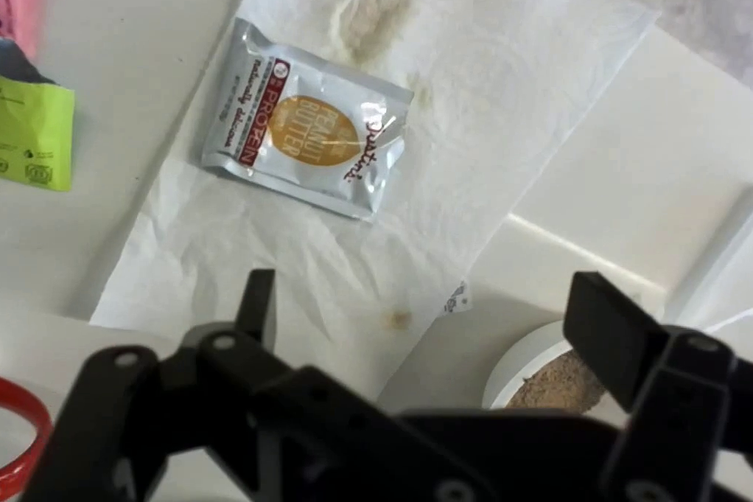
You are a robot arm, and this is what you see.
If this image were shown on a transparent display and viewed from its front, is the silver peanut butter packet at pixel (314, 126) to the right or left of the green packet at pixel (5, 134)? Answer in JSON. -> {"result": "right"}
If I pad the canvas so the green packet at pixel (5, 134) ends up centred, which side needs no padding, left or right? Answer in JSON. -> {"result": "right"}
